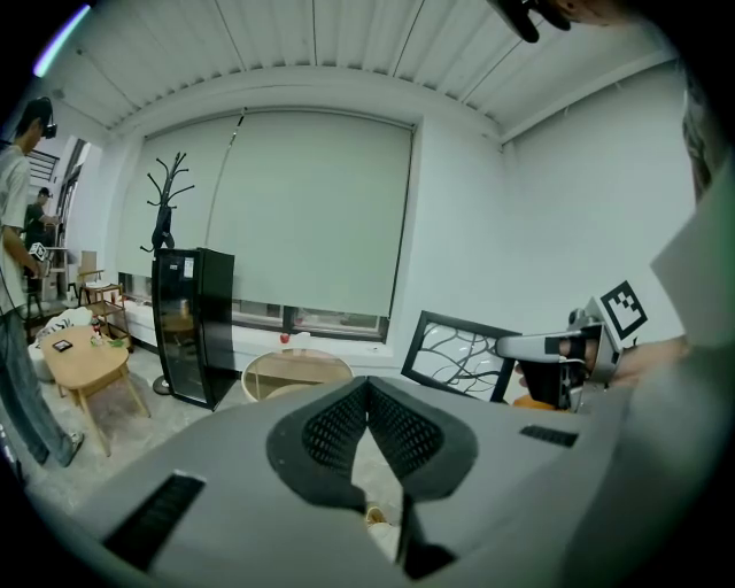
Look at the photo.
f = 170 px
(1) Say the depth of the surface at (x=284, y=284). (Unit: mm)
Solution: 1370mm
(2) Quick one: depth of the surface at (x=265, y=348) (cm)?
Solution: 121.4cm
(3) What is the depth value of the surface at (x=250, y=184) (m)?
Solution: 1.216m
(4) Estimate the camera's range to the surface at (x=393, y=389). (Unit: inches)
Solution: 3.5in
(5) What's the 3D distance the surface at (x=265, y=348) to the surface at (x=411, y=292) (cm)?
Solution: 123.3cm
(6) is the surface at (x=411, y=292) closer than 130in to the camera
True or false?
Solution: true
